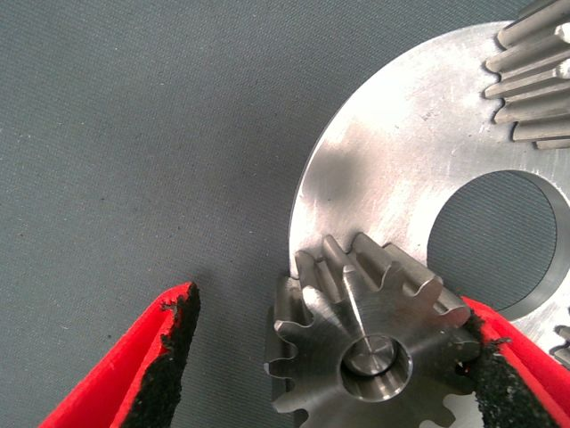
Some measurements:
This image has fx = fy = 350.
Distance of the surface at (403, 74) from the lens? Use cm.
9.9
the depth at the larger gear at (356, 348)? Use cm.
8.1
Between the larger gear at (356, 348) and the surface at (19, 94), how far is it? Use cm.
11.5
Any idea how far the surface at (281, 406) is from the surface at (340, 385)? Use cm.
1.4
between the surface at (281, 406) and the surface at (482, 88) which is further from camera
surface at (482, 88)
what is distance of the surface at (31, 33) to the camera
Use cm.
9.6
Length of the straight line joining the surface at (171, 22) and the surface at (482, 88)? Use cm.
9.2
